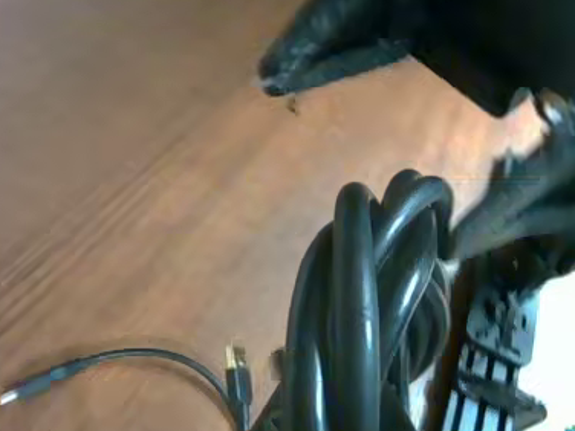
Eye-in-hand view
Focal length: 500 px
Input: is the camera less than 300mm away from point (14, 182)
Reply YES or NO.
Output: NO
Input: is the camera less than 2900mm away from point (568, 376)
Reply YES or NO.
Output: YES
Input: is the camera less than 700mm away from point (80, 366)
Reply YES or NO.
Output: YES
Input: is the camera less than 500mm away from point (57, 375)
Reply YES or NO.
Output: YES
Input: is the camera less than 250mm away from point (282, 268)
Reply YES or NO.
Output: NO
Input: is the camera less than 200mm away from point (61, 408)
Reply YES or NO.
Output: NO
